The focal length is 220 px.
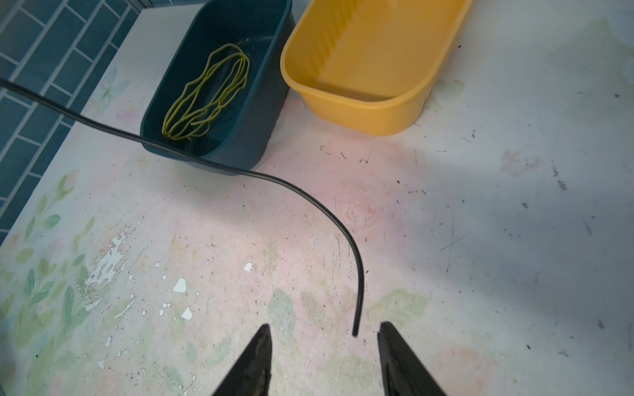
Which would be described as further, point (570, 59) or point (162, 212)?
point (162, 212)

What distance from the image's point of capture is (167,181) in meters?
0.345

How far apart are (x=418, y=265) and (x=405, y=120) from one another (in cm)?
13.1

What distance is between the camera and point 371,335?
203 millimetres

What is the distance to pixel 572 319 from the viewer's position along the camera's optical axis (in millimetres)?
166

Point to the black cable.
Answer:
(309,198)

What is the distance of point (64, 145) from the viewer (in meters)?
0.480

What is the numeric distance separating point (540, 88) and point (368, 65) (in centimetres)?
17.7

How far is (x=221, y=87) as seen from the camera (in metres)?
0.354

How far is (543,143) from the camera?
203 mm

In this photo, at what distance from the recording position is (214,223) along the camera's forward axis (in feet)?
0.964

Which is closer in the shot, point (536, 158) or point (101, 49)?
point (536, 158)

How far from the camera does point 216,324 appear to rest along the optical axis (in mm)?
253

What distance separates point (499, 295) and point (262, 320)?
222 millimetres

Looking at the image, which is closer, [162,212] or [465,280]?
[465,280]

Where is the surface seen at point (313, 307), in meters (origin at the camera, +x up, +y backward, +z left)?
(-0.094, -0.225, 0.009)

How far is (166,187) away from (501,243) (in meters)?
0.425

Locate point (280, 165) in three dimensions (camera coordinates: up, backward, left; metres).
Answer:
(0.049, -0.286, 0.054)
